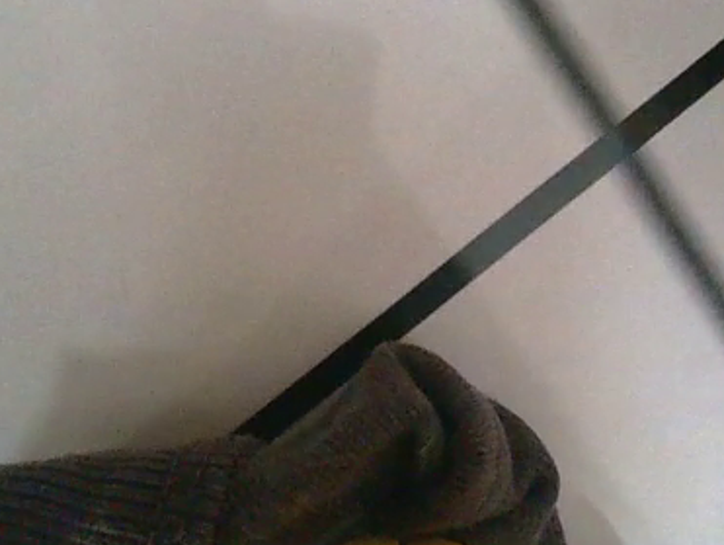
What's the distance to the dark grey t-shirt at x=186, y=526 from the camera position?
7 centimetres

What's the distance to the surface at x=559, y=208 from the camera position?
9 centimetres

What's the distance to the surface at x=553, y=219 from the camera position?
9 centimetres

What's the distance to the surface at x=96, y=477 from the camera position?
8 centimetres

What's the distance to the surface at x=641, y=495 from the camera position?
10 centimetres

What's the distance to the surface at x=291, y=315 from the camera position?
9 centimetres

